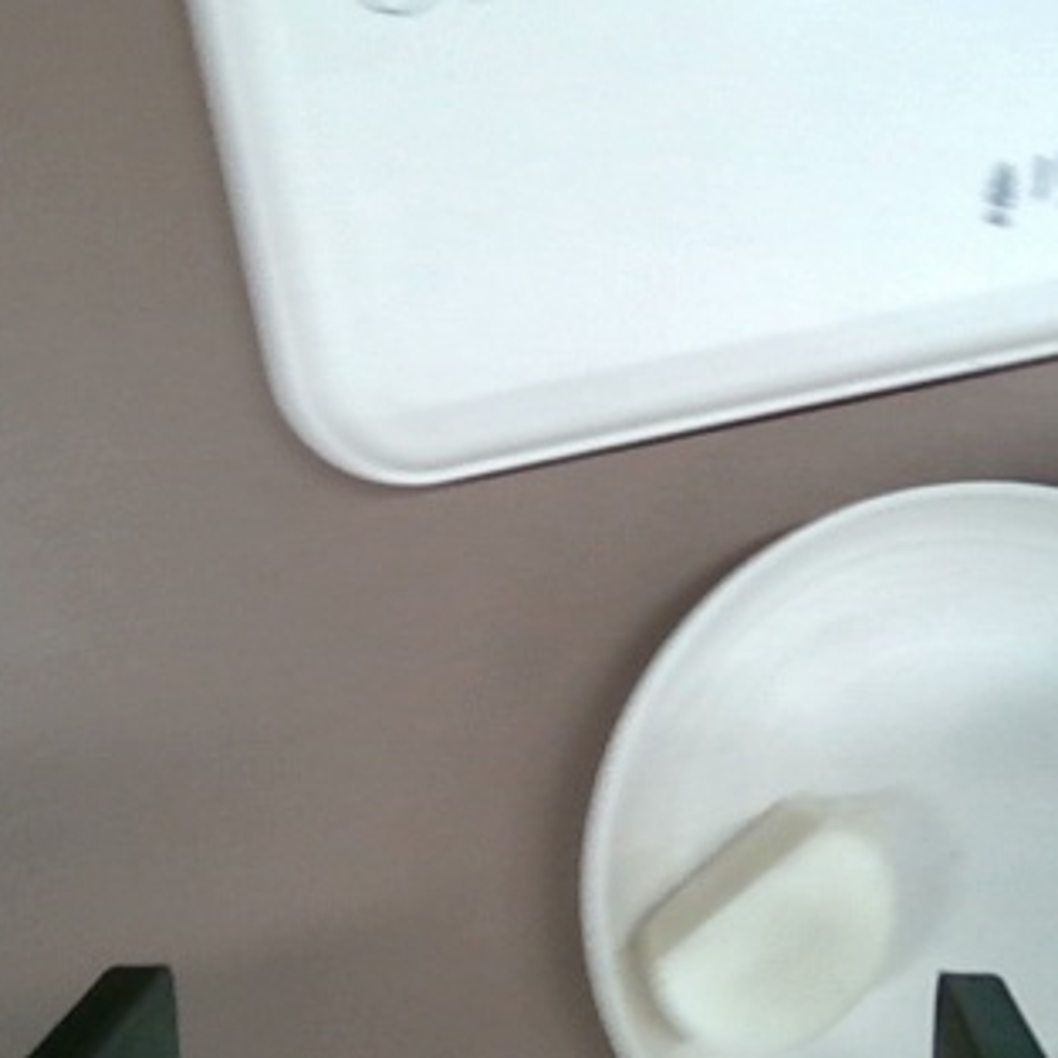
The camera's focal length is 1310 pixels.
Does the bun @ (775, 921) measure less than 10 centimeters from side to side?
yes
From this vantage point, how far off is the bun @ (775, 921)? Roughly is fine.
around 31 centimeters
